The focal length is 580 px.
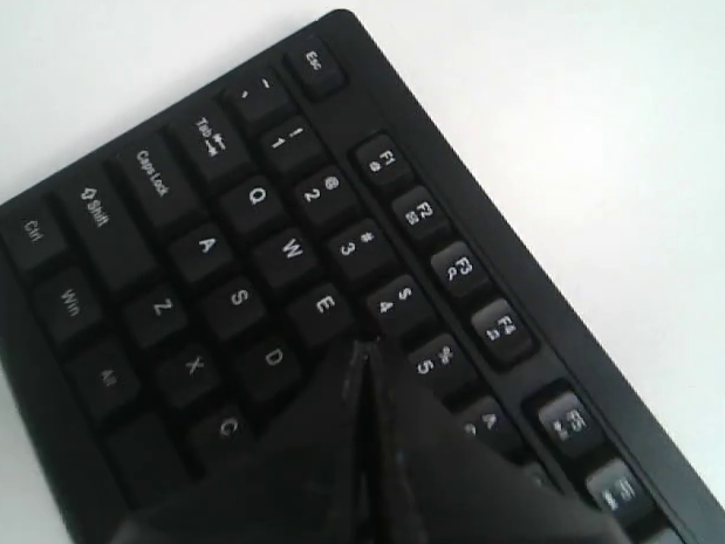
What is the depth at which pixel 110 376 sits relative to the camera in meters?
0.155

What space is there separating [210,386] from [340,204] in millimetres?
60

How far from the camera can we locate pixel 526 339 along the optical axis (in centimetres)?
14.9

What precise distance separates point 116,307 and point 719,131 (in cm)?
18.8

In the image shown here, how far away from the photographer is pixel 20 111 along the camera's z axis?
0.187m

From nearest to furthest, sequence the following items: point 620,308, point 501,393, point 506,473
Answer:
point 506,473, point 501,393, point 620,308

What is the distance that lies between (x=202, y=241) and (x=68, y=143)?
0.064m

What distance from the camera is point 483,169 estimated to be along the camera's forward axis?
17.8 cm

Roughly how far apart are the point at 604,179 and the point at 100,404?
15.8 cm

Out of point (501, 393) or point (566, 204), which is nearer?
point (501, 393)

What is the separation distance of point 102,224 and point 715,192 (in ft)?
0.595

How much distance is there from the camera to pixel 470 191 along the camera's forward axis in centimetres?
16.0

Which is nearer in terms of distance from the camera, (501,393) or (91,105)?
(501,393)

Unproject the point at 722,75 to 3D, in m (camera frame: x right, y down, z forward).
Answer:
(0.115, -0.063, 0.184)

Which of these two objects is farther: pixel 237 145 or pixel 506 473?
pixel 237 145

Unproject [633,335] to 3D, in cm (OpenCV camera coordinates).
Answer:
(7.8, 1.8, 16.8)

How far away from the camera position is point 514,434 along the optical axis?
0.476 feet

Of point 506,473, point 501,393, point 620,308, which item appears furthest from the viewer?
point 620,308

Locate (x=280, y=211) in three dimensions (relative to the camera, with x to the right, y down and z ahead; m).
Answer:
(-0.023, -0.017, 0.160)

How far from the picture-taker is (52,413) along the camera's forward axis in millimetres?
157

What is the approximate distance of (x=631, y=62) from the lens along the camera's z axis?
18.4cm

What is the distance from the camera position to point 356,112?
166 millimetres

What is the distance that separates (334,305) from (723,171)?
0.418 feet
